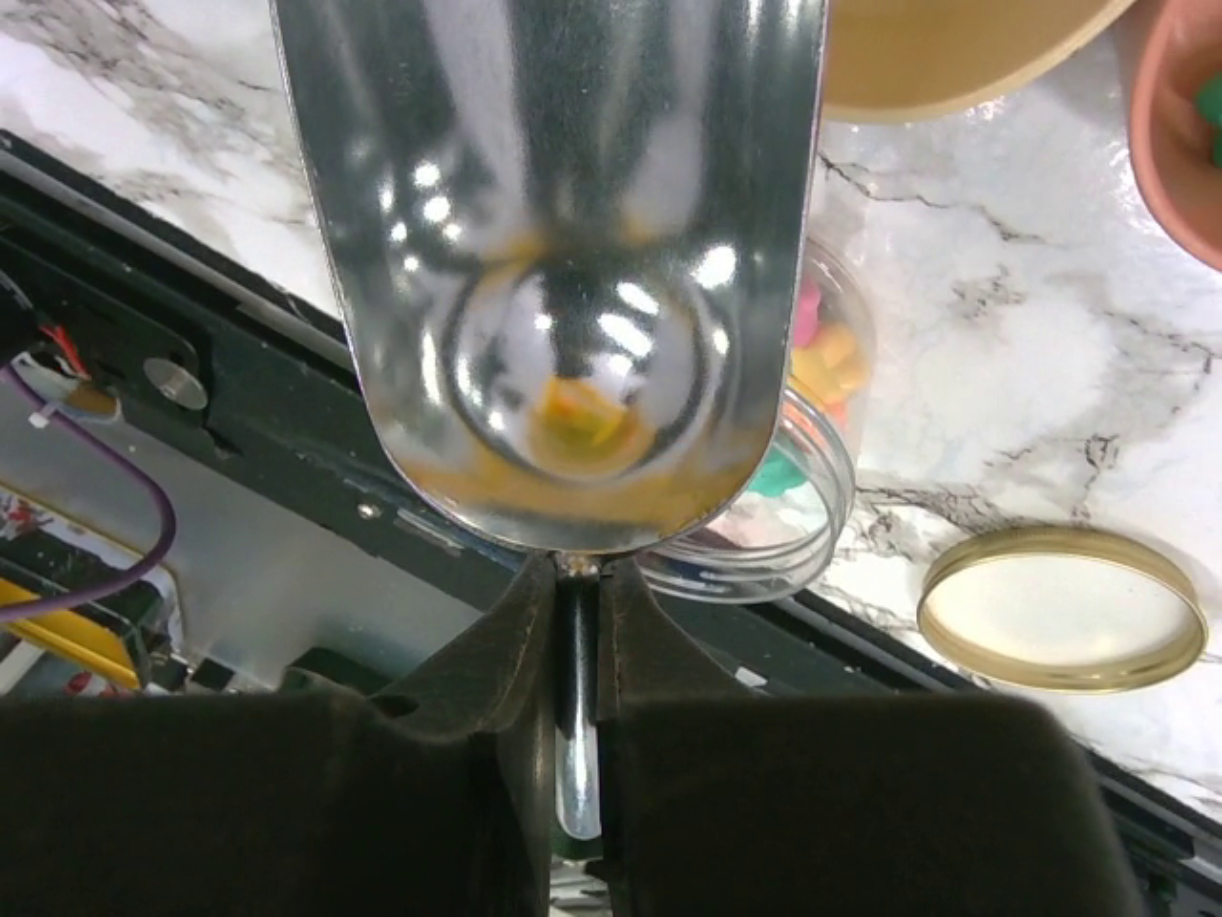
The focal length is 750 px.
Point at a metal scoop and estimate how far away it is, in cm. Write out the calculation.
Location: (558, 186)
Opposite edges: (337, 288), (793, 288)
Size in the image = 793 − 337 = 456 px
Actual size ≈ 6.9 cm
Distance = focal length × actual size ÷ size in the image = 750 × 6.9 ÷ 456 = 11.3 cm
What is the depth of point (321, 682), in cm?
53.5
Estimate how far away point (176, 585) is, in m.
0.567
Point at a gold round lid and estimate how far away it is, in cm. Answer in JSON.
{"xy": [1051, 606], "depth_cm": 25.8}
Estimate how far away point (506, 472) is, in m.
0.126
